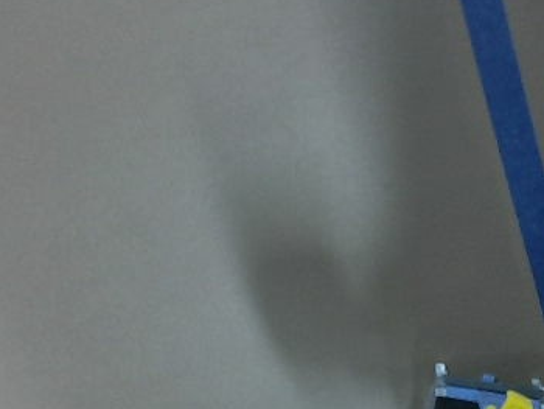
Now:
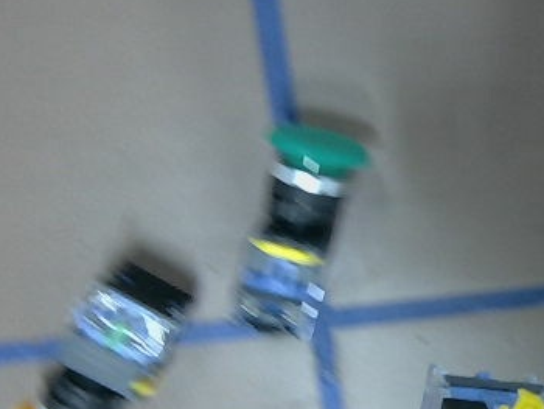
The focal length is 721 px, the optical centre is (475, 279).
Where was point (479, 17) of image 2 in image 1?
out of view
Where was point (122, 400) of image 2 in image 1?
out of view
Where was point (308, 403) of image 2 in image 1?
out of view
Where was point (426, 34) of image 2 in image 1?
out of view
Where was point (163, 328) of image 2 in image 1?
out of view
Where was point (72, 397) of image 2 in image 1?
out of view
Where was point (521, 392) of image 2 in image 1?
moved
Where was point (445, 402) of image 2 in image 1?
moved
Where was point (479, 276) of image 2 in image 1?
out of view
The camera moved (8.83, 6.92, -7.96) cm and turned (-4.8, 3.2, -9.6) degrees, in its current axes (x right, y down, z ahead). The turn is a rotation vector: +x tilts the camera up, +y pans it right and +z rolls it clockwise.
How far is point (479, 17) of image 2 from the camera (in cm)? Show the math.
In image 1: out of view, so can't triangulate
Estimated depth ≈ 27.6 cm
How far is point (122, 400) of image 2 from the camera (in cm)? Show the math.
In image 1: out of view, so can't triangulate
Estimated depth ≈ 29.4 cm
